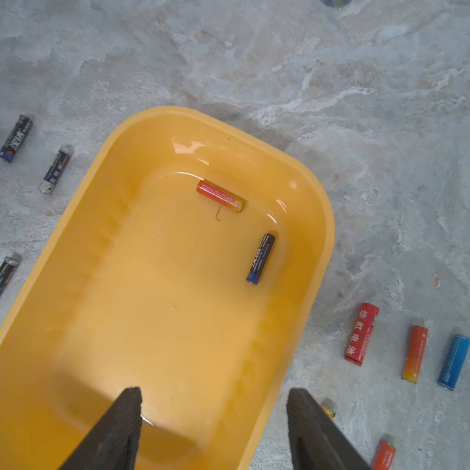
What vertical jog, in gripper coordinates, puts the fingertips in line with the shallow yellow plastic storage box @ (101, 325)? 6.8 cm down
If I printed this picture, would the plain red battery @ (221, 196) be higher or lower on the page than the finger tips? higher
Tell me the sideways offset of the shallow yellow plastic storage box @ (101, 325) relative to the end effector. 9.7 cm to the left
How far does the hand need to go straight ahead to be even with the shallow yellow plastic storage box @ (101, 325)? 11.2 cm
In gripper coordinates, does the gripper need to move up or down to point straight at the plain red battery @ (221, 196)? up
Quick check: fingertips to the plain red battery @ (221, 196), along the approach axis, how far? 16.5 cm
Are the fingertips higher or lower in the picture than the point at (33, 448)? higher
